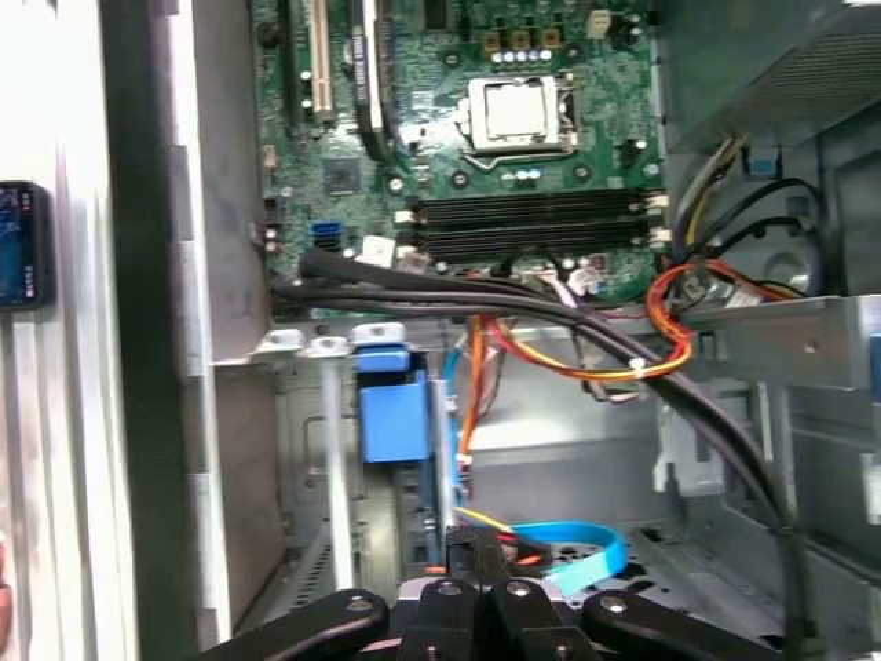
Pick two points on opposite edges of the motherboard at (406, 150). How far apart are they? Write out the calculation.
Physical span: about 24.5 cm
Endpoints: (262, 150), (658, 150)
Span in pixels = 658 - 262 = 396 px
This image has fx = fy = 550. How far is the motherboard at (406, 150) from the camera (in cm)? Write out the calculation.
Depth = focal length * physical span / span in pixels = 550 * 24.5 / 396 = 34.0 cm
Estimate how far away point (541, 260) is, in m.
0.327
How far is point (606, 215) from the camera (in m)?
0.333
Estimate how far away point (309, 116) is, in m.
0.331
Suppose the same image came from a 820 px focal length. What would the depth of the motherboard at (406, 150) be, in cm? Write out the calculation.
Depth = focal length * physical span / span in pixels = 820 * 24.5 / 396 = 50.7 cm
